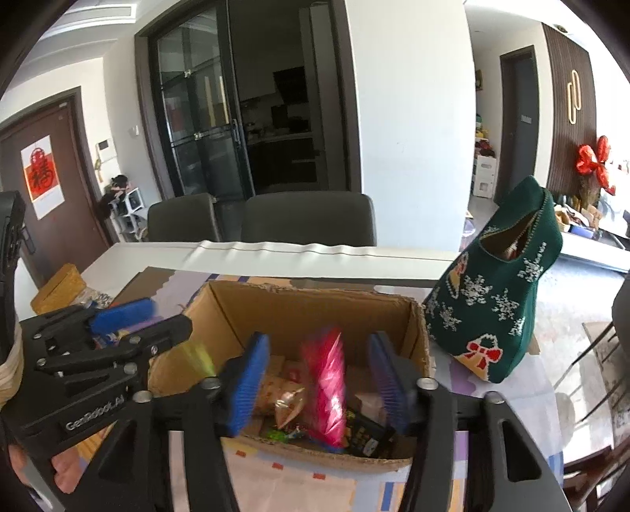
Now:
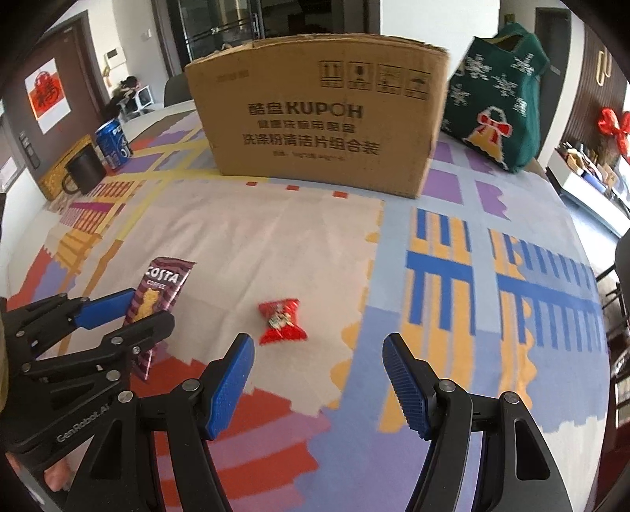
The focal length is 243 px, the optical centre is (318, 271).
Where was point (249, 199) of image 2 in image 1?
[242, 473]
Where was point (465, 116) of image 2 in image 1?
[454, 340]
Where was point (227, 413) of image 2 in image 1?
on the gripper
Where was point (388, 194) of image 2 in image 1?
[361, 471]
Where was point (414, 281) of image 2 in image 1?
out of view
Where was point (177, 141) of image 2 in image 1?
hidden
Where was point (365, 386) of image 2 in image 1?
out of view
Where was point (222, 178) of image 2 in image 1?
hidden
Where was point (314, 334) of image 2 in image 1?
out of view
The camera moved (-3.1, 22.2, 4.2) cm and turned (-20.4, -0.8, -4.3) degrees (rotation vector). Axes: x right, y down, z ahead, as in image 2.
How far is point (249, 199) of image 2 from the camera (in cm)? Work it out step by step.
Same point in image 1: (242, 473)
Lens distortion: too large to triangulate
Estimated depth ≈ 23.5 cm
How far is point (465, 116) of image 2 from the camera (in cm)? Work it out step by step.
Same point in image 1: (454, 340)
Lens distortion: too large to triangulate
Estimated depth ≈ 24.4 cm
